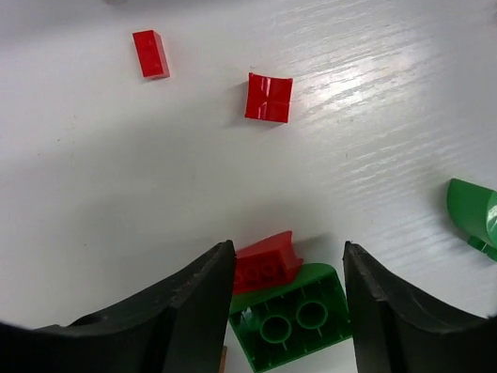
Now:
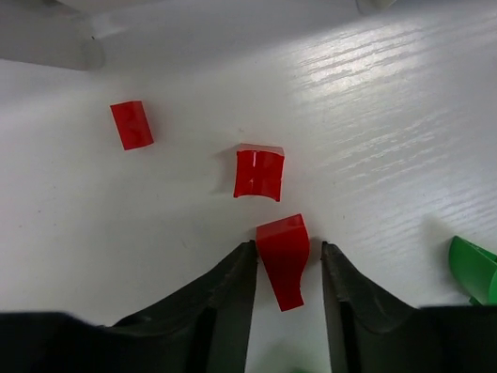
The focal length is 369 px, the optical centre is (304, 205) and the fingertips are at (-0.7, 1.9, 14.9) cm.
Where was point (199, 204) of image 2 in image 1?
[211, 136]
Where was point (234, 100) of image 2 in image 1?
[246, 37]
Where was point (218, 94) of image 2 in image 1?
[231, 31]
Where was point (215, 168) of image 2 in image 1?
[227, 103]
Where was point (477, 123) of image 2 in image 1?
[471, 68]
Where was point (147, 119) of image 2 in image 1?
[165, 52]
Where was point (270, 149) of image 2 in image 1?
[279, 77]
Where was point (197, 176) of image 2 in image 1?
[210, 109]
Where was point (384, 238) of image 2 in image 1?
[385, 179]
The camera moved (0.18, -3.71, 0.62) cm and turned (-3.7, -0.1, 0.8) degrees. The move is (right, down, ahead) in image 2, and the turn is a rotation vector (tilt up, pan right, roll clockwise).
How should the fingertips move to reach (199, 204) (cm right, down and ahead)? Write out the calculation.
Match in image 1: (211, 136)
Lens distortion: small
Without the rotation = (211, 136) rotated by (3.7, 0.1, -0.8) degrees = (209, 112)
Parallax in y = 112 − 204 = -92 px
Pixels from centre = 112 − 205 = -93 px
Depth = (focal length × move down − pixels from centre × move ahead) / parallax = (369 × (-3.71) − (-93) × 0.62) / (-92) = (-1368.99 − (-57.66)) / (-92) = -1311.33 / (-92) = 14.3 cm
Right of the camera = (x − centre x) × depth / focal length = (199 − 304) × 14.3 / 369 = -4.1 cm
Down from the camera = (y − centre y) × depth / focal length = (204 − 205) × 14.3 / 369 = 0.0 cm
Offset = (right, down, depth) − fingertips = (-4.1, 0.0, 14.3) − (-0.7, 1.9, 14.9) = (-3.4, -1.9, -0.6) cm
Between the fingers? maybe
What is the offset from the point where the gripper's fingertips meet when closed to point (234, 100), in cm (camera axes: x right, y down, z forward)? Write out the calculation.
Match in image 1: (246, 37)
Lens distortion: small
Without the rotation = (246, 37) rotated by (3.7, 0.1, -0.8) degrees = (242, 8)
Parallax in y = 8 − 100 = -92 px
Pixels from centre = 8 − 205 = -197 px
Depth = (focal length × move down − pixels from centre × move ahead) / parallax = (369 × (-3.71) − (-197) × 0.62) / (-92) = (-1368.99 − (-122.14)) / (-92) = -1246.85 / (-92) = 13.6 cm
Right of the camera = (x − centre x) × depth / focal length = (234 − 304) × 13.6 / 369 = -2.6 cm
Down from the camera = (y − centre y) × depth / focal length = (100 − 205) × 13.6 / 369 = -3.9 cm
Offset = (right, down, depth) − fingertips = (-2.6, -3.9, 13.6) − (-0.7, 1.9, 14.9) = (-1.9, -5.8, -1.3) cm
Between the fingers? no
